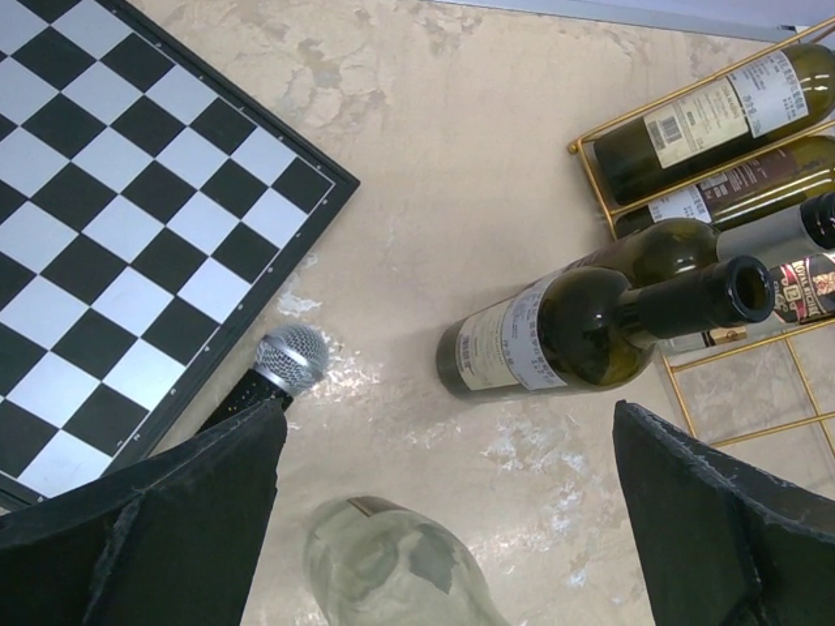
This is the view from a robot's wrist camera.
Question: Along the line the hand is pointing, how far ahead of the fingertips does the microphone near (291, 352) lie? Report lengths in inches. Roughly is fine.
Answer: 6

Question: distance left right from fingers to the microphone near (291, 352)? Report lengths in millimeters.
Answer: left 120

